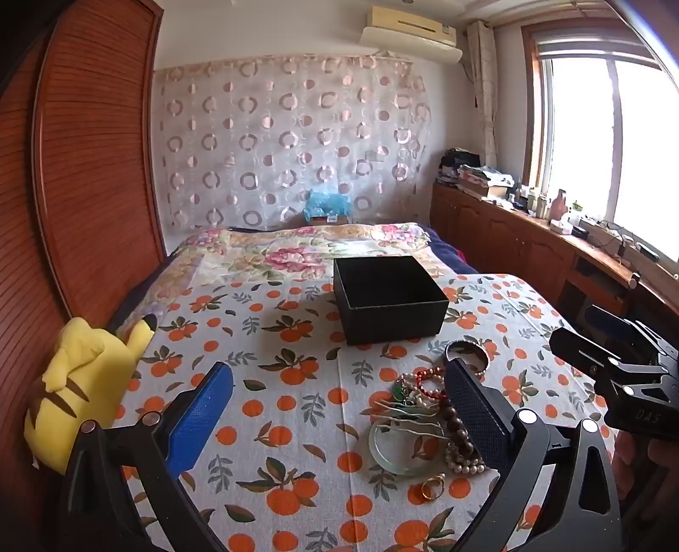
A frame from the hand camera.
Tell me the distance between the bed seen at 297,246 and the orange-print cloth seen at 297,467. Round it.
Roughly 1.2 m
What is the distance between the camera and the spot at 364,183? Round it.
Roughly 2.1 m
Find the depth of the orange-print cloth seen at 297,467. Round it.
Roughly 0.2 m
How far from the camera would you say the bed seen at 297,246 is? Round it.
Roughly 1.3 m
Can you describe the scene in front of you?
I'm in a bedroom, facing a surface covered by a fruit-patterned cloth, with a box and a pile of jewellery such as bracelets and beads on it. Behind it is floral bedding and a wall hung with a circle-patterned curtain. There are wooden cupboards at the sides, a bright window on the right and a plush toy on the left.
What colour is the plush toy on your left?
The plush toy is mainly yellow, with brown stripes.
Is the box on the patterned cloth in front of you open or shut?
The box is open at the top.
